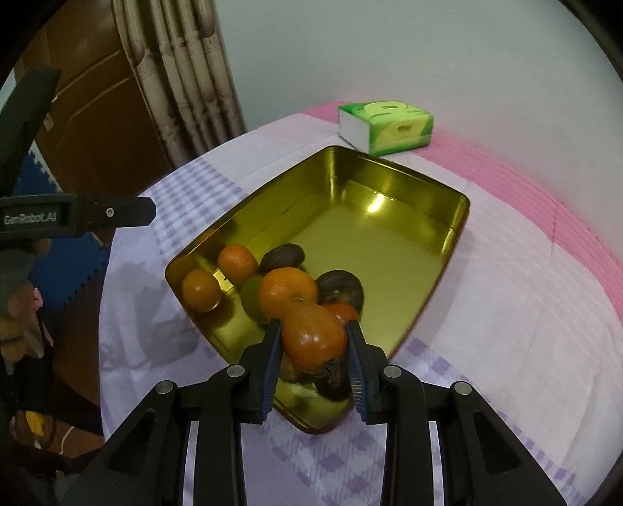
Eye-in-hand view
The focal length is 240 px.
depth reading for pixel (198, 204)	11.7 inches
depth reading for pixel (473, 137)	13.1 inches
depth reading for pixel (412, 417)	2.1 inches
